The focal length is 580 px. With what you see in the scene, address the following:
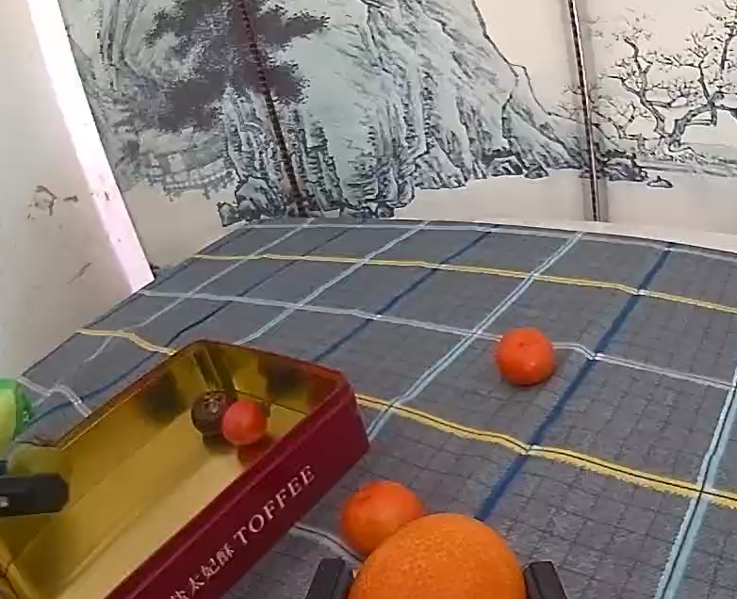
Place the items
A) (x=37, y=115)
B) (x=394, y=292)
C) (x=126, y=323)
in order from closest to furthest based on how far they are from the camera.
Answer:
1. (x=394, y=292)
2. (x=126, y=323)
3. (x=37, y=115)

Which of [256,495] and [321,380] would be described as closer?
[256,495]

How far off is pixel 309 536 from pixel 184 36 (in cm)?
93.7

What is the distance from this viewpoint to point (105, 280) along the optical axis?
1297mm

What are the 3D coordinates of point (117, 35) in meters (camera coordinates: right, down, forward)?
(-0.501, -0.547, 0.997)

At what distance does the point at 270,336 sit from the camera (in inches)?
21.20

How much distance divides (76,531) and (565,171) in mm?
710

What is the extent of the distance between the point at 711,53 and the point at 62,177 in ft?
4.12

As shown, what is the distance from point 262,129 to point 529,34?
0.47 m

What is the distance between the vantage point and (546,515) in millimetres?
269

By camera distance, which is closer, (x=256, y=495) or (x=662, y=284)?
(x=256, y=495)

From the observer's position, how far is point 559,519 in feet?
0.87

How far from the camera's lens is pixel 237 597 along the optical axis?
267 mm

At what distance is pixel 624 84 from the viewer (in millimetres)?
656

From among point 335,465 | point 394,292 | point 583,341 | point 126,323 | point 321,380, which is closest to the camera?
point 335,465

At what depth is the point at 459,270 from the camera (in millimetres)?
574

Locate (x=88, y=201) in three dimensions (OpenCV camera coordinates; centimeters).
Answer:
(-65.7, -25.8, 124.7)

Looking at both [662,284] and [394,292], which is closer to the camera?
[662,284]

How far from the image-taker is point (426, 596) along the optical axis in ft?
0.30

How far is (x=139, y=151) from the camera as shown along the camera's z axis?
1130mm

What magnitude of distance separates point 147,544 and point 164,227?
3.237 feet

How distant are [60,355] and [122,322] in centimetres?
9.1

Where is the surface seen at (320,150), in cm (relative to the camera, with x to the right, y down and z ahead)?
(-8.0, -24.7, 93.1)
